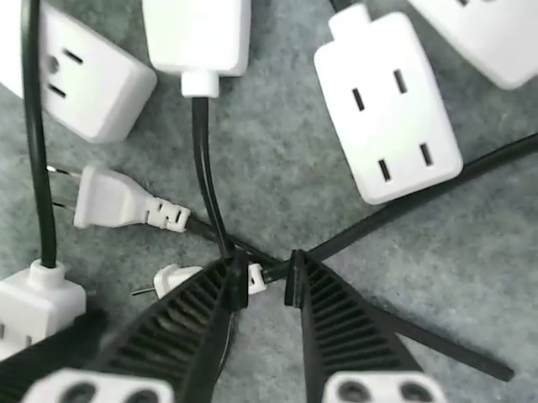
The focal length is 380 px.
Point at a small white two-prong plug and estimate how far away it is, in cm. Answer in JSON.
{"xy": [111, 201], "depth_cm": 15.7}
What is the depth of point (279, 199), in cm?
15.3
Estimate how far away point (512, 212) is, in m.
0.133
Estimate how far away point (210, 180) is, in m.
0.145
